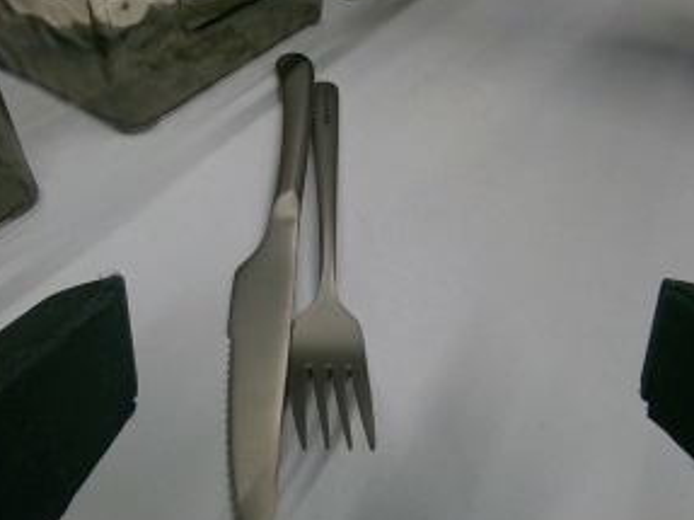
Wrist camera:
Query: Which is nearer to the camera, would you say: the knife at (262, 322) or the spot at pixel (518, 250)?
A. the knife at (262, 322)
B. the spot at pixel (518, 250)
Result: A. the knife at (262, 322)
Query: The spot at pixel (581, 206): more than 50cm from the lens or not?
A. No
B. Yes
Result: A. No
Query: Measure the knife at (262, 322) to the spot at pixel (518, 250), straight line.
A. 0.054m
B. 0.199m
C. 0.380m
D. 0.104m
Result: D. 0.104m
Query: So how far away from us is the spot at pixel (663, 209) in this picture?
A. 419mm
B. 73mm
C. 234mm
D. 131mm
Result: C. 234mm
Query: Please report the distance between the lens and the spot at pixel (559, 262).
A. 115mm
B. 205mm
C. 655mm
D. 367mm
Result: B. 205mm
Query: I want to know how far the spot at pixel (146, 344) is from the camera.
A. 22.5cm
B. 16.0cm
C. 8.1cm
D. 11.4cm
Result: B. 16.0cm
